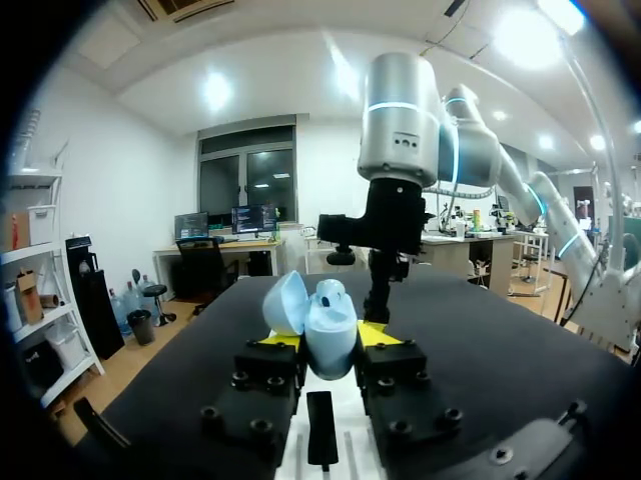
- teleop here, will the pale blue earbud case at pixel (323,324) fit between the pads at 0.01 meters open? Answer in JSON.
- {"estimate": false}
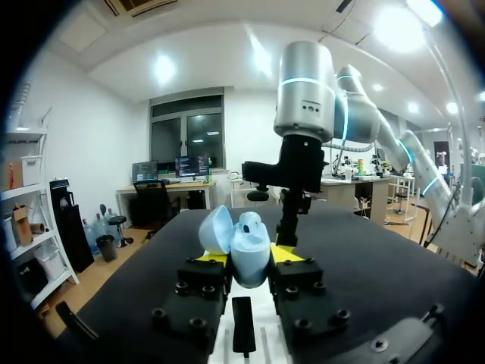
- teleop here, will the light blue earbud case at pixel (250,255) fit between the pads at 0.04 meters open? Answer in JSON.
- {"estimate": true}
